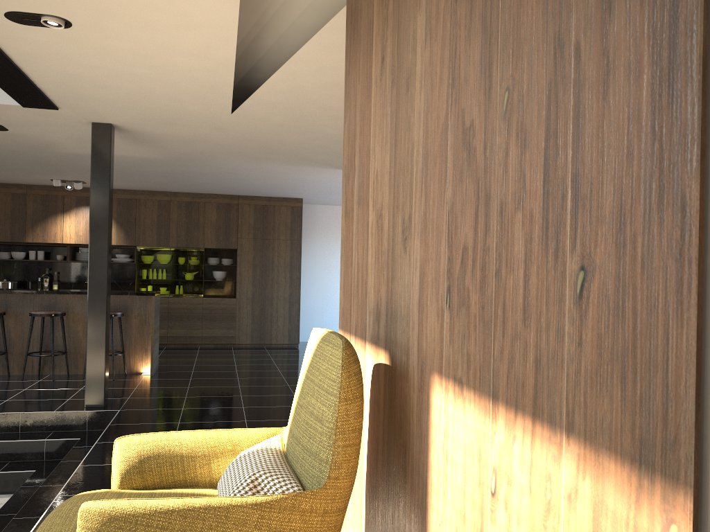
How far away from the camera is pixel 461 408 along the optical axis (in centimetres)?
153

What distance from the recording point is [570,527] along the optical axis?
105cm

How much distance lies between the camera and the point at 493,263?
137 centimetres

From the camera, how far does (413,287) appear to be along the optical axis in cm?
192

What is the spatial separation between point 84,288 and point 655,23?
1152 cm

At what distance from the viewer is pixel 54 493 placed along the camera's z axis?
159 inches

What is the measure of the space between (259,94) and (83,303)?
4273 millimetres

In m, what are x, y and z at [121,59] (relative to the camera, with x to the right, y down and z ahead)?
(-1.55, -1.42, 4.07)

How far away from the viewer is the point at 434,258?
174cm

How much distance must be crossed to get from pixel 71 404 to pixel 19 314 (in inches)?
86.9

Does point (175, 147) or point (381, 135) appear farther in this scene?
point (175, 147)

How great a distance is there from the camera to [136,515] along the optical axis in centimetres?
163

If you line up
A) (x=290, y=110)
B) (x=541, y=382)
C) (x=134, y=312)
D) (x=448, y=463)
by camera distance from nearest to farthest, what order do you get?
(x=541, y=382), (x=448, y=463), (x=290, y=110), (x=134, y=312)

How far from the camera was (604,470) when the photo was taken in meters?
0.96

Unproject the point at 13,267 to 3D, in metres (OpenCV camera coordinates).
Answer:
(-6.02, -0.13, 10.83)

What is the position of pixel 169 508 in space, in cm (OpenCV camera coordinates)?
(-50, 63, 165)

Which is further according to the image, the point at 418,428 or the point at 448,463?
the point at 418,428

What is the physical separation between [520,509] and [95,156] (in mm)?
5582

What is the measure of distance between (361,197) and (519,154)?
1.44 m

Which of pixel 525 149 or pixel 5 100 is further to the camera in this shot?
pixel 5 100

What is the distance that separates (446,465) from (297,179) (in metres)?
7.63

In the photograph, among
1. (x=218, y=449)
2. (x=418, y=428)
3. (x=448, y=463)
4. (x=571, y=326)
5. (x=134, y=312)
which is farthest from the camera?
(x=134, y=312)

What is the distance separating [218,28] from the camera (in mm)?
3506
